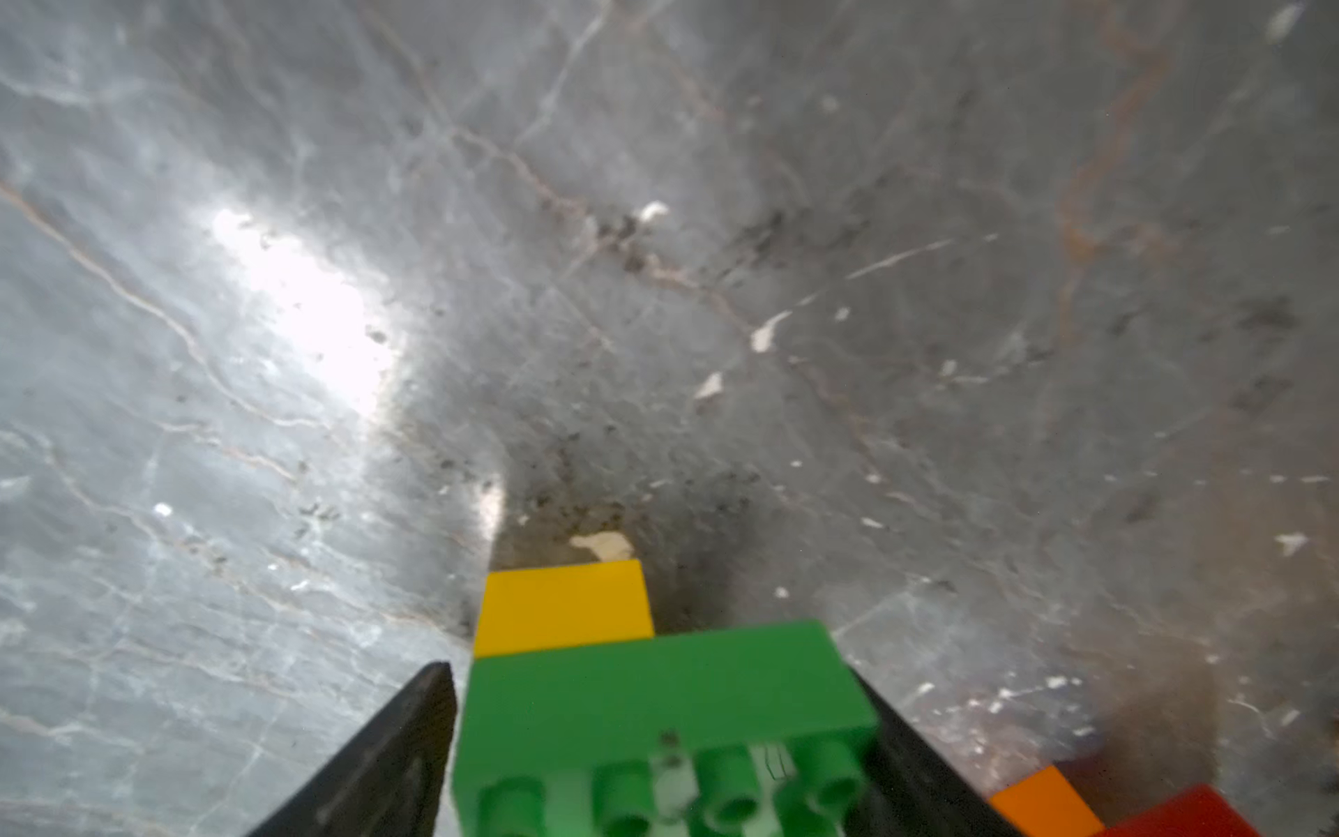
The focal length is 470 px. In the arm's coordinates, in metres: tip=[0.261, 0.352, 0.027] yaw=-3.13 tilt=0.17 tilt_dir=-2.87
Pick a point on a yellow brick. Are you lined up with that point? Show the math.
Yellow brick: pixel (566, 609)
Going straight down, the gripper lands at: (639, 622)
Error right in the image: about -0.015 m
Error up in the image: about 0.022 m
Image right, in the arm's axes = (cos(yaw), sin(yaw)) = (cos(-3.13), sin(-3.13)) = (-1.000, -0.012)
Image up, in the arm's axes = (-sin(yaw), cos(yaw)) = (0.012, -1.000)
Move = error right * image right + error up * image up = -0.015 * (-1.000, -0.012) + 0.022 * (0.012, -1.000) = (0.015, -0.022) m
New position = tip + move = (0.261, 0.352) + (0.015, -0.022) = (0.276, 0.330) m
Distance to move = sqrt(0.015^2 + (-0.022)^2) = 0.027 m
Lined up (within 0.02 m)? 0.027 >= 0.02, so no
